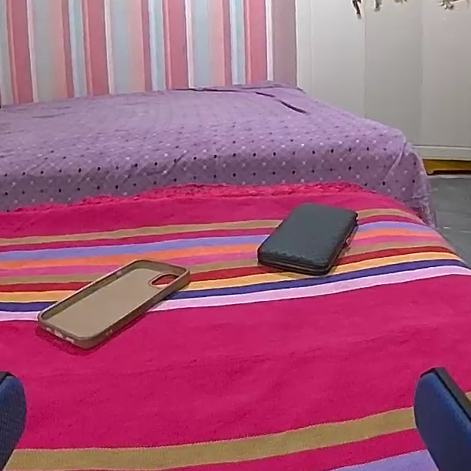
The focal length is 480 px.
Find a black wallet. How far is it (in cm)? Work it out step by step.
Location: (308, 238)
Edges: (271, 232), (347, 245)
Span in the image = √((347 - 271)² + (245 - 232)²) = 77 px
True span ≈ 8.6 cm
Depth = focal length × true span / span in the image = 480 × 8.6 / 77 = 53.6 cm
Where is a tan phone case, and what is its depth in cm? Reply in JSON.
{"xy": [114, 302], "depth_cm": 44.2}
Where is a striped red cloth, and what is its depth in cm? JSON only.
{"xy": [187, 408], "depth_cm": 30.6}
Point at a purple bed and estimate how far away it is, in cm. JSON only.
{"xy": [102, 154], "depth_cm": 120.7}
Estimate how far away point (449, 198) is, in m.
2.300
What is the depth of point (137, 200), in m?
0.621
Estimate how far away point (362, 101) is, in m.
2.547
